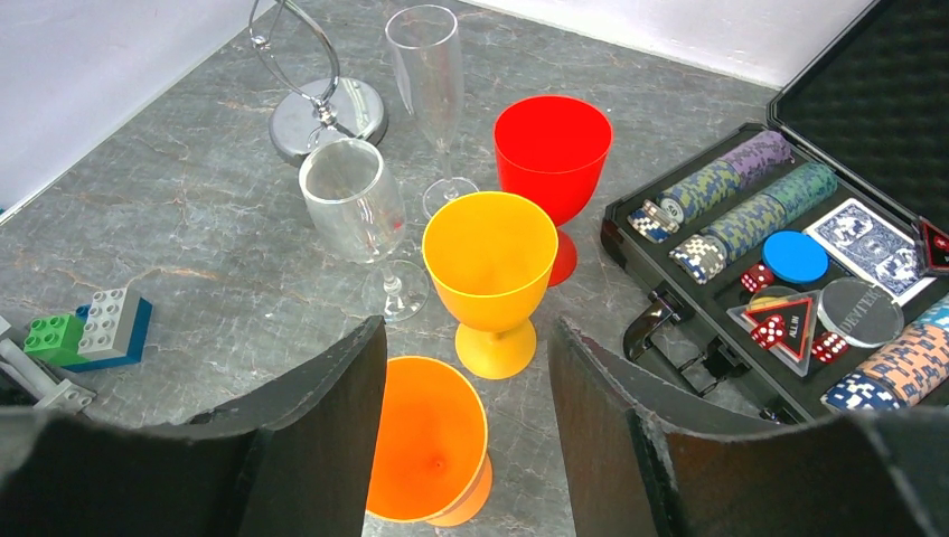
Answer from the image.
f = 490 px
Query: Please say distance from gripper finger tip until the orange cup near (433, 476).
Result: The distance from the fingertips to the orange cup near (433, 476) is 8.8 inches.
